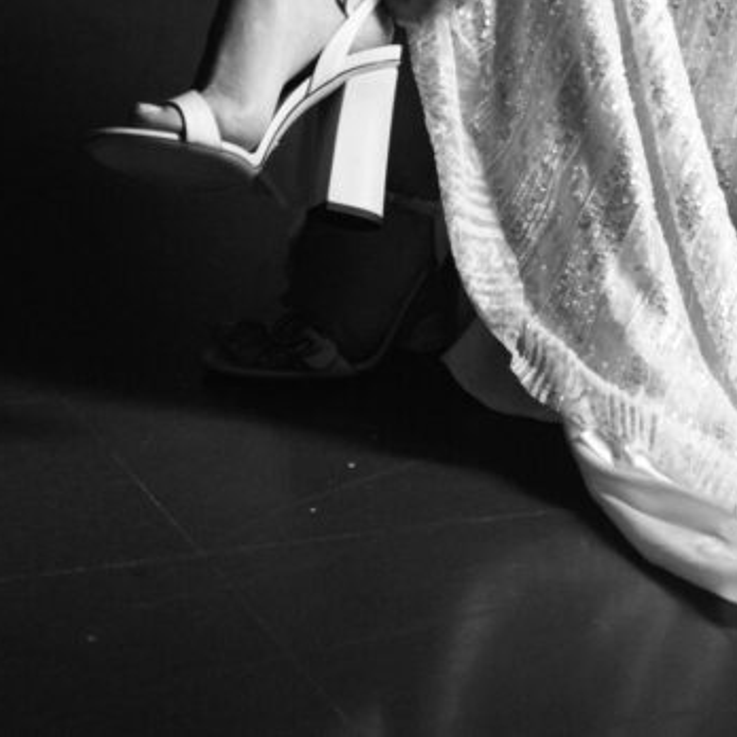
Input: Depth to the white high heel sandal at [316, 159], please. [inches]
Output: 91.2 inches
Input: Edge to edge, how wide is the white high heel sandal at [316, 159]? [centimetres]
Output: 7.3 centimetres
